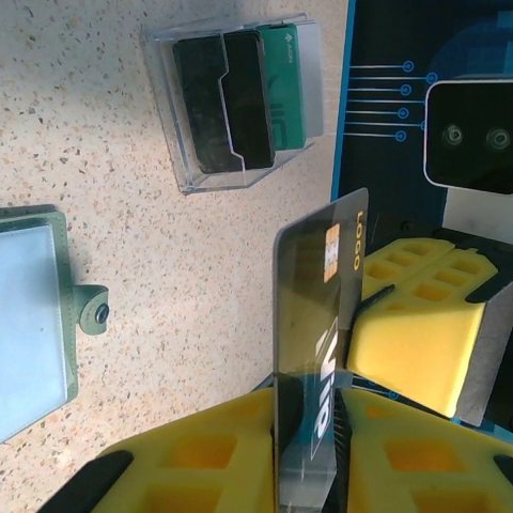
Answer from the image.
How much farther forward along the gripper's pointing direction is the grey-green folding card holder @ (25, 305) than the fingertips?
Options: 43 mm | 21 mm | 87 mm | 175 mm
87 mm
In which direction and by how much should the end effector translate sideways to align with the grey-green folding card holder?
Options: left 131 mm | right 131 mm
left 131 mm
